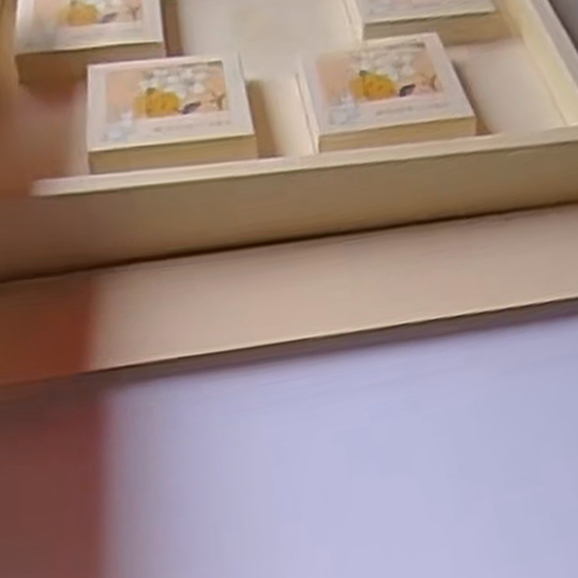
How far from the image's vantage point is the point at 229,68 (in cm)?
56.5

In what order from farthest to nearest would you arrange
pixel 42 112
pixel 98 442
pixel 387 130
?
pixel 42 112, pixel 387 130, pixel 98 442

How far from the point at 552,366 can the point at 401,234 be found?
0.363 feet

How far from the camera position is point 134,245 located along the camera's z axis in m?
0.53

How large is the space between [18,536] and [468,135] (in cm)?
29.5

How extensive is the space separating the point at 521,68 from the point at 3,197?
1.040ft

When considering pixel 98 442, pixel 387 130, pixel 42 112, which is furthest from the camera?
pixel 42 112

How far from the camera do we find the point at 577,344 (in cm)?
48.5

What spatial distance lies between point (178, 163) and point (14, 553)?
204mm

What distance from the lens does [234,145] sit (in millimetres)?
526

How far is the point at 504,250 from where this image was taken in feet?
1.72

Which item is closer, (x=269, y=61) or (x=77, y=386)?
(x=77, y=386)

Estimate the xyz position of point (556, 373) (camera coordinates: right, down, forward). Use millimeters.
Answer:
(129, 41, 477)

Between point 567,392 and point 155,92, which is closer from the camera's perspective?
point 567,392

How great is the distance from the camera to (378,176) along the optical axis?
53.2 cm

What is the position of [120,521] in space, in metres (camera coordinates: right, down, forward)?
(-0.070, 0.097, 0.433)

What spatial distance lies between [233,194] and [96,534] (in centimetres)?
18.8

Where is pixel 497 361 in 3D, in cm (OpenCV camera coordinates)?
(10.2, 3.5, 48.3)

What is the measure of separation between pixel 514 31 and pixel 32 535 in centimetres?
41.0

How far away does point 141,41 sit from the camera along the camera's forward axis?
585 mm

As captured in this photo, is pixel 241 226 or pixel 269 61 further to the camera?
pixel 269 61

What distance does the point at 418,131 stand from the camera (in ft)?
1.74

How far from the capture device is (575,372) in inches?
18.74
